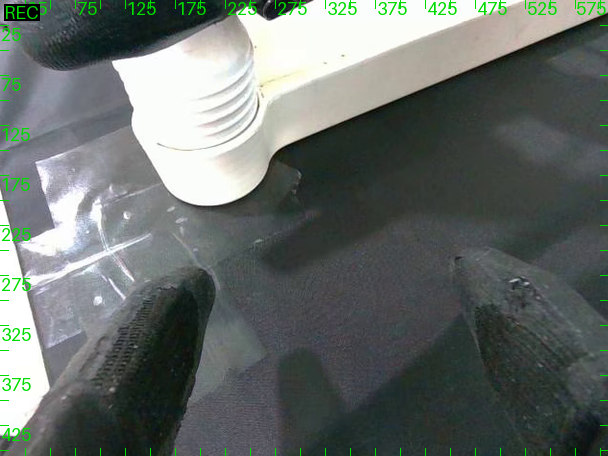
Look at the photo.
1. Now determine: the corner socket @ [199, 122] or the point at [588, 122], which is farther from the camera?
The point at [588, 122], it's more distant.
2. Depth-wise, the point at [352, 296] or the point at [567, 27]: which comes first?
The nearer one is the point at [352, 296].
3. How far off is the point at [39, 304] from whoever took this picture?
Roughly 6.6 inches.
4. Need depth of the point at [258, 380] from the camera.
The camera is 5.9 inches from the point at [258, 380].
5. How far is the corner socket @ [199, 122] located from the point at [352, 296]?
Looks like 3.8 inches.
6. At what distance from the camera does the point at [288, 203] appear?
Looks like 7.7 inches.
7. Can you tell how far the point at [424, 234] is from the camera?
The point at [424, 234] sits about 7.2 inches away.
